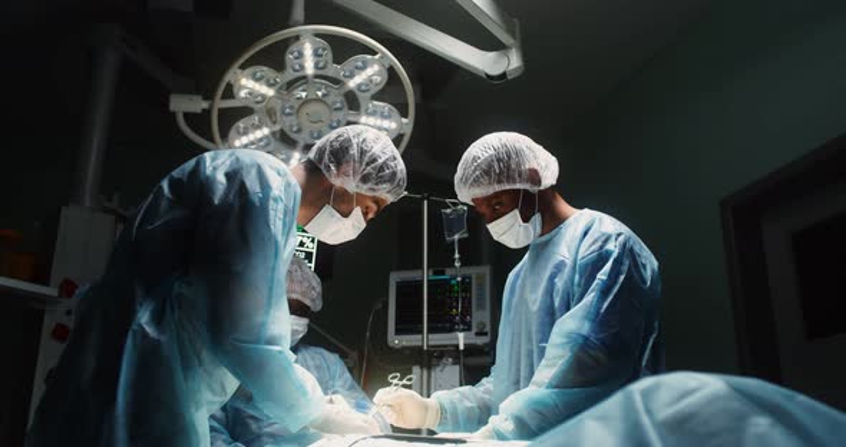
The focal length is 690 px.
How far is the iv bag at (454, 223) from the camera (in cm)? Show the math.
Edges: (453, 205), (453, 241)
Actual span ≈ 12.9 cm
Span in pixels = 241 - 205 = 36 px
Distance from the camera = focal length * actual span / span in pixels = 690 * 12.9 / 36 = 247.2 cm
